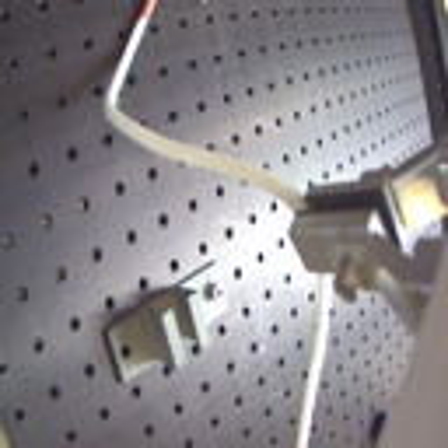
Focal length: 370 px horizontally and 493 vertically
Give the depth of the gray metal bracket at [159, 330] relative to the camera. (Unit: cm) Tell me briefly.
About 22.2 centimetres from the camera.
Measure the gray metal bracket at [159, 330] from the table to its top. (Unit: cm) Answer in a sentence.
It stands 3.0 centimetres high.
